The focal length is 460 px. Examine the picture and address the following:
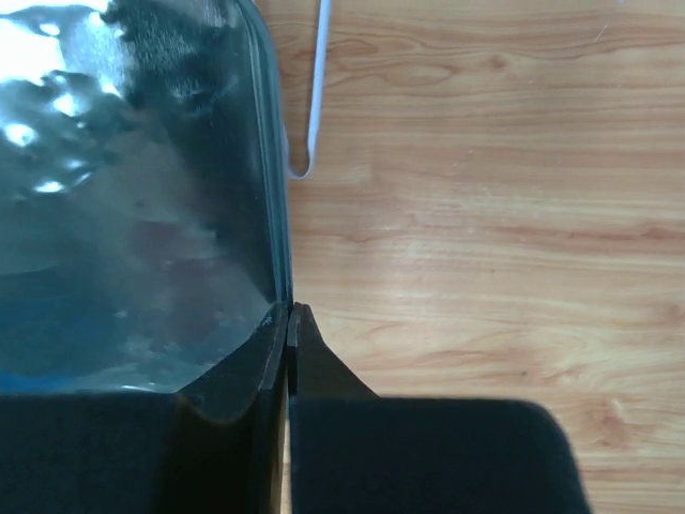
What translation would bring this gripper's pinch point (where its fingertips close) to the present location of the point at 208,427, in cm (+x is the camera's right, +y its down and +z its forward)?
(0.4, -0.3, -10.6)

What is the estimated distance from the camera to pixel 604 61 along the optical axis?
310 millimetres

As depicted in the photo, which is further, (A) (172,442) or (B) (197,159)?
(B) (197,159)

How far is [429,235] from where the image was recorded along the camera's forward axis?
1.082 ft

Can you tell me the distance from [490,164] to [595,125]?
7.2 cm

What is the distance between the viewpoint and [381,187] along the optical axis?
0.32 meters

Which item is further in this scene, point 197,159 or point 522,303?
point 522,303

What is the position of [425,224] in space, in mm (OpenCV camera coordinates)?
(57, -23, 328)

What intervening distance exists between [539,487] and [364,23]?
0.32 metres

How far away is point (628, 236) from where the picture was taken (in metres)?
0.33

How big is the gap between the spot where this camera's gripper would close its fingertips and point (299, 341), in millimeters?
42

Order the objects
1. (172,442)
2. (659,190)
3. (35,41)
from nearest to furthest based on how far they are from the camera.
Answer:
(172,442)
(35,41)
(659,190)

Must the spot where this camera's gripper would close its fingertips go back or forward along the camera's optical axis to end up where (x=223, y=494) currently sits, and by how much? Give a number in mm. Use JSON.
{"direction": "back", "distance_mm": 96}

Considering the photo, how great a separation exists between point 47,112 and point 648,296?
43.8cm

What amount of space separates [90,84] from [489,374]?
349mm

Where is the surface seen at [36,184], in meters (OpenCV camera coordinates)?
(-0.215, -0.051, 0.307)

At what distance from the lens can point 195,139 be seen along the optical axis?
0.31 m

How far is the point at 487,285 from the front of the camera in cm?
33.7

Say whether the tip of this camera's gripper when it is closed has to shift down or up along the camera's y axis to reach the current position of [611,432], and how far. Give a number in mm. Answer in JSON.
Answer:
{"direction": "down", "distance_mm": 113}

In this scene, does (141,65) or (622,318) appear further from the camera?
(622,318)

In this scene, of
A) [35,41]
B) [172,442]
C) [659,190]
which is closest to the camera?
[172,442]

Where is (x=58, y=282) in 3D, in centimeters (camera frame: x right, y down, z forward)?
(-20.1, 1.8, 31.1)

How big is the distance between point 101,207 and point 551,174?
0.32 metres

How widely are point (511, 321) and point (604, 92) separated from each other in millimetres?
166

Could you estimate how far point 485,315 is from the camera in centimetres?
34.1

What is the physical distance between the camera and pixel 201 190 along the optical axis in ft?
1.04

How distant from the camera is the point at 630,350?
0.35m
